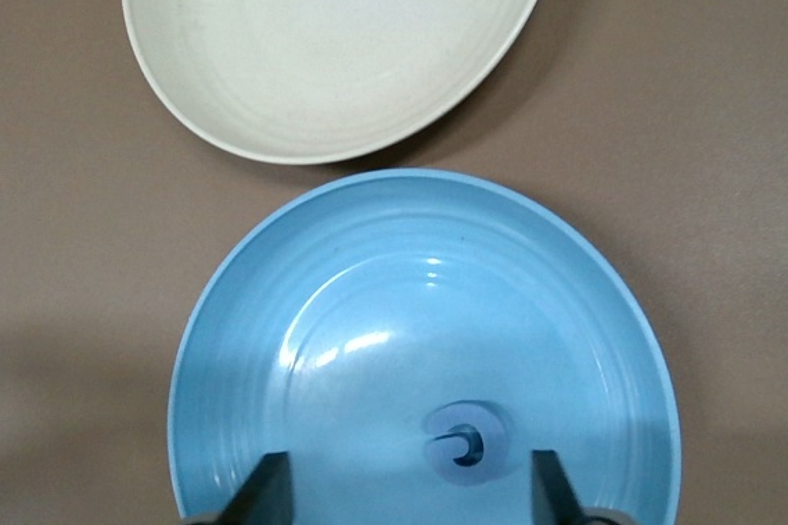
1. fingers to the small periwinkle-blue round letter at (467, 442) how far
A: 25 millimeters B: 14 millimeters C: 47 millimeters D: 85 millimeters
C: 47 millimeters
